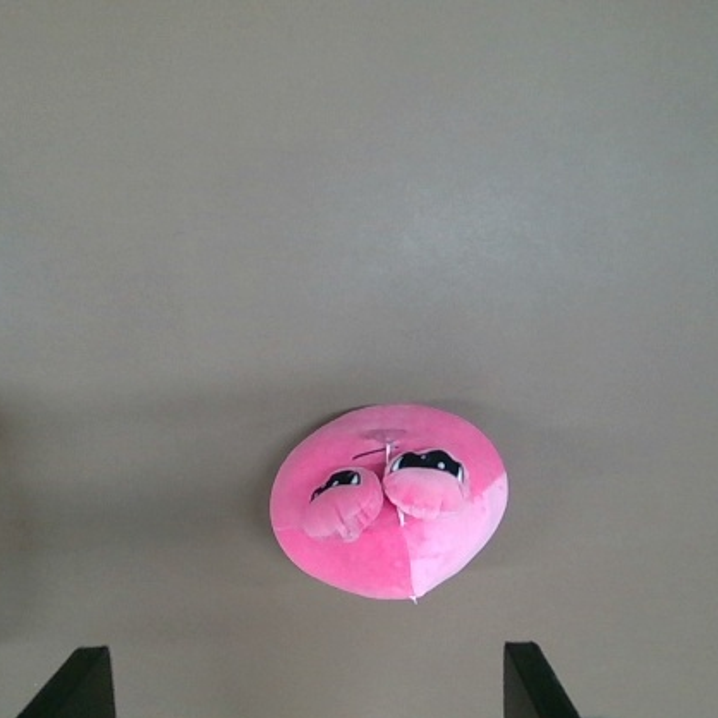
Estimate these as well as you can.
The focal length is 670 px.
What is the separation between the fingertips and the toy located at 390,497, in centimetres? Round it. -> Distance is 27 cm.
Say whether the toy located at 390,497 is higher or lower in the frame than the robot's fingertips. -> In the frame, the toy located at 390,497 appears higher than the robot's fingertips.
